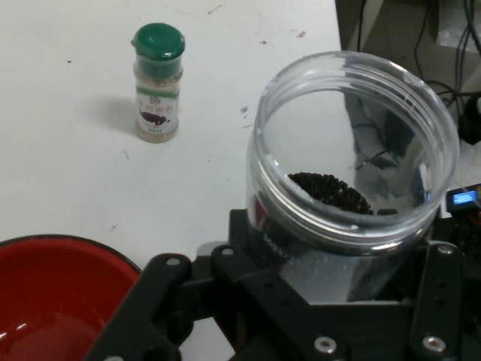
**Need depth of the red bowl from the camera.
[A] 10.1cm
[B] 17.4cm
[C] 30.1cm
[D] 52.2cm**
[C]

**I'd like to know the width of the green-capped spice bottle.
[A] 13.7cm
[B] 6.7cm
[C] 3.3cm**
[C]

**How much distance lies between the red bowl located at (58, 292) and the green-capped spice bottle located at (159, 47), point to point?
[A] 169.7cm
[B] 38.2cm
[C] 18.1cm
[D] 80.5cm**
[C]

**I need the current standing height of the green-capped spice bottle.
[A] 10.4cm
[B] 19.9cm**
[A]

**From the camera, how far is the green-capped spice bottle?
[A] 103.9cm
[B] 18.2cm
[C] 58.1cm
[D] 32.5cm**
[D]

